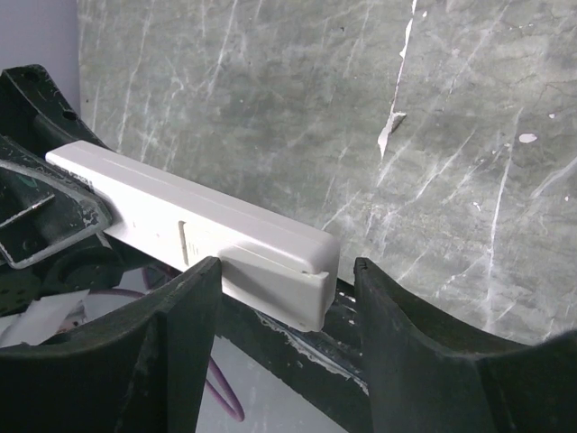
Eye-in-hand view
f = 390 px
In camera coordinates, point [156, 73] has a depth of 43.8 cm.
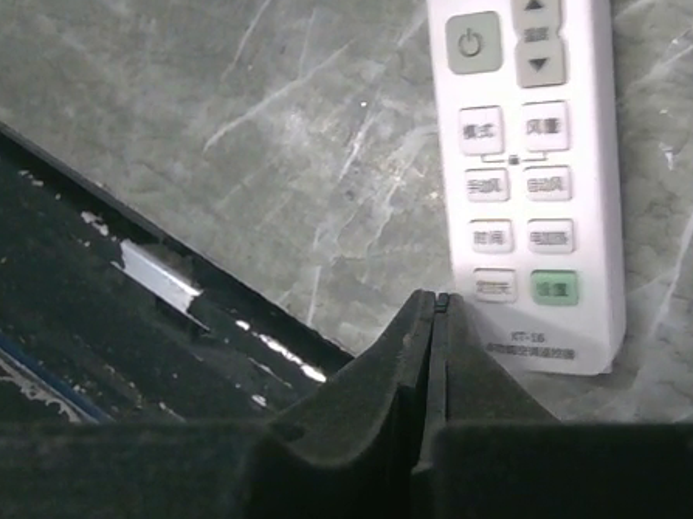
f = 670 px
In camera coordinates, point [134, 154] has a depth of 20.9 cm.
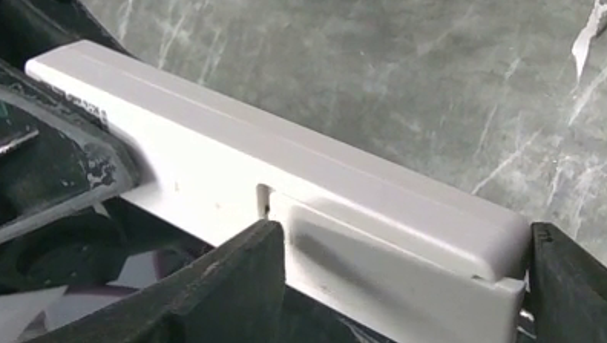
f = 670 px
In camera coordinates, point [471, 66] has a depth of 30.2 cm.
